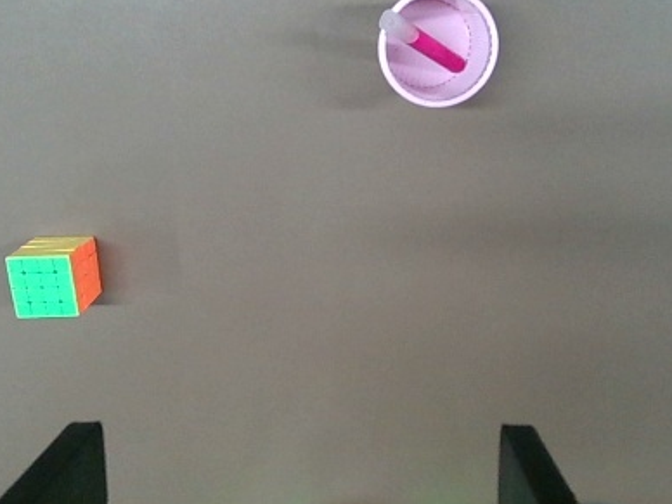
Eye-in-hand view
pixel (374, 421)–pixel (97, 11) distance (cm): 48
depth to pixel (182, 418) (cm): 71
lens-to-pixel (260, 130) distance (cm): 61
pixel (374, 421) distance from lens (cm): 70
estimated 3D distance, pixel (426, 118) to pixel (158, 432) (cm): 43
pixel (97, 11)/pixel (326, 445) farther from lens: pixel (326, 445)
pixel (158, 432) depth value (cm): 72
